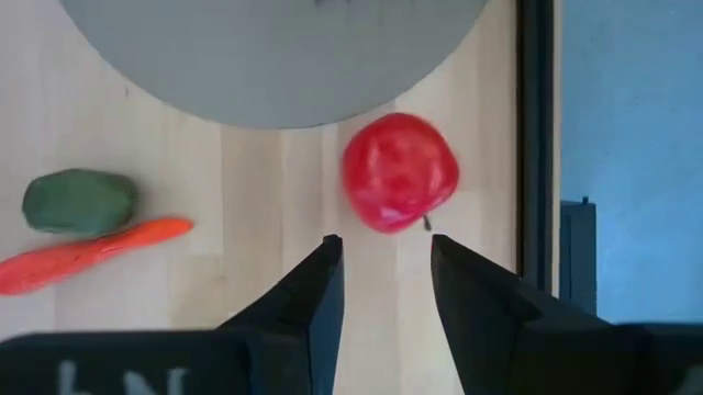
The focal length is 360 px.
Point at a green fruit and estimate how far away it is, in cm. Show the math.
Pixel: (79, 202)
Edge pixels: (76, 233), (82, 169)
Size in pixels = sqrt((82 - 76)**2 + (233 - 169)**2) = 64 px
Physical size ~ 4.4 cm
Depth = focal length * physical size / size in pixels = 360 * 4.4 / 64 = 24.8 cm
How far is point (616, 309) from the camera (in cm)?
113.9
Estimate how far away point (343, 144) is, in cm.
28.1
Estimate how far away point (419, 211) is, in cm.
25.1
